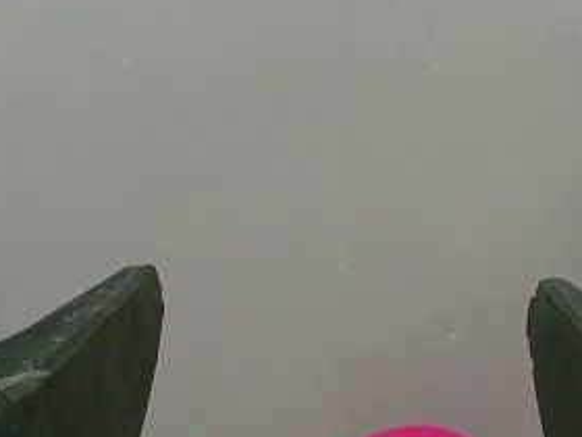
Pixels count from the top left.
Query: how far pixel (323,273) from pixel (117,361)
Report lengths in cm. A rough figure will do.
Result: ~42 centimeters
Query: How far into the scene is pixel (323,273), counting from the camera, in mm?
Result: 542 millimeters.
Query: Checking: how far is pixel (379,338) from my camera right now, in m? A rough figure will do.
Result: It's about 0.55 meters away.
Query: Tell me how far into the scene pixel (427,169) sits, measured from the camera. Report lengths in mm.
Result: Around 502 millimeters.
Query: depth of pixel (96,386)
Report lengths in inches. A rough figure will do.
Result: I'd estimate 5 inches.
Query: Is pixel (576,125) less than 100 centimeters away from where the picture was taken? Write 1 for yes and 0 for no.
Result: 1
